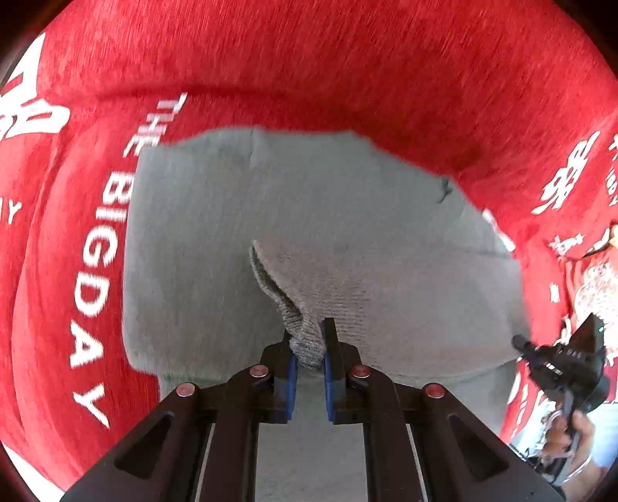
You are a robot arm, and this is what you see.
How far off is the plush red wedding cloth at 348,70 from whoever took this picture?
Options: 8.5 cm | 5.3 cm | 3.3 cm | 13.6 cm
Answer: 13.6 cm
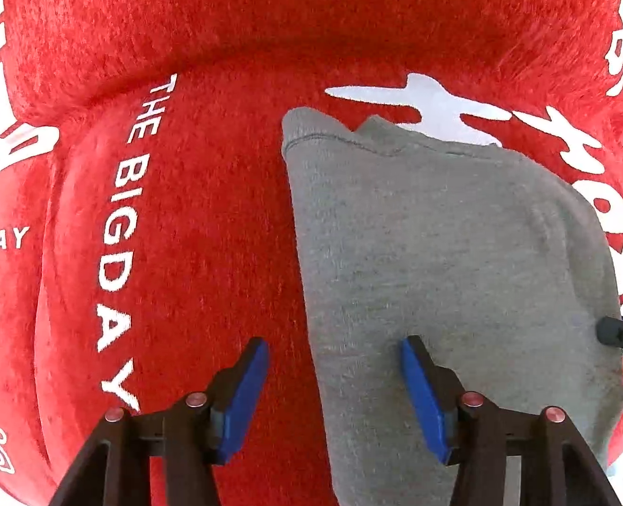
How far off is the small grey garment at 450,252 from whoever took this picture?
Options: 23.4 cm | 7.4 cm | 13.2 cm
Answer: 13.2 cm
